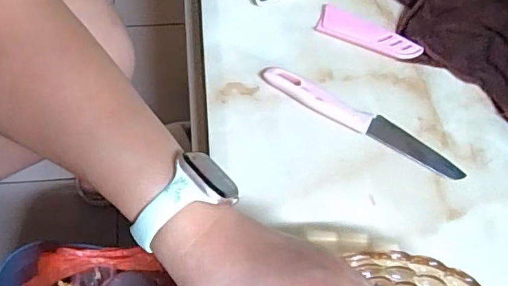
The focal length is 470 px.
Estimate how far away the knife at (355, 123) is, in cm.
41.7
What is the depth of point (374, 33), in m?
0.436
